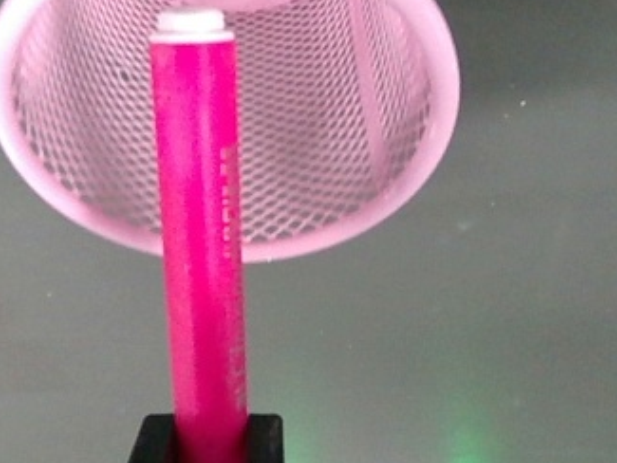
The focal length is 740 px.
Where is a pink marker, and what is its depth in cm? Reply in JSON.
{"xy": [192, 50], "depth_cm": 11.6}
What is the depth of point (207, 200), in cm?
12.6
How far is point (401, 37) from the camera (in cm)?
15.3
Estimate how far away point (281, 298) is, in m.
0.36
